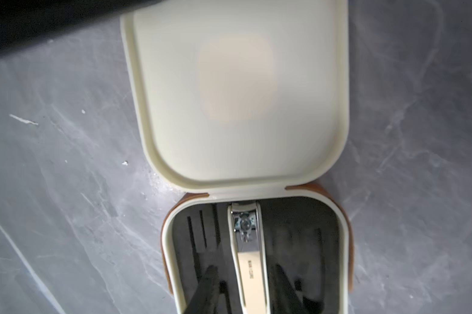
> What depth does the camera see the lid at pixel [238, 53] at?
around 4.3 inches
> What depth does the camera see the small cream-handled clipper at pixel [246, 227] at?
around 4.7 inches
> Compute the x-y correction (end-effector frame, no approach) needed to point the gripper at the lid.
0.1 inches to the right; 3.5 inches up
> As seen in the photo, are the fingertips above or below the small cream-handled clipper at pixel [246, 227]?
below
